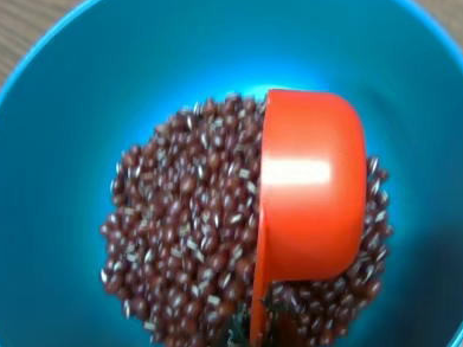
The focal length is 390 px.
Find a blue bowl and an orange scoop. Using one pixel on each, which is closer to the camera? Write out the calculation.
Blue bowl: pixel (166, 43), depth ≈ 16.6 cm
Orange scoop: pixel (313, 191), depth ≈ 10.1 cm
Depths: 10.1 < 16.6
Closer: orange scoop
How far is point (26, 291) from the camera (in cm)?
12.6
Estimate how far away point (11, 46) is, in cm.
27.4
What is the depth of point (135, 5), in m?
0.149
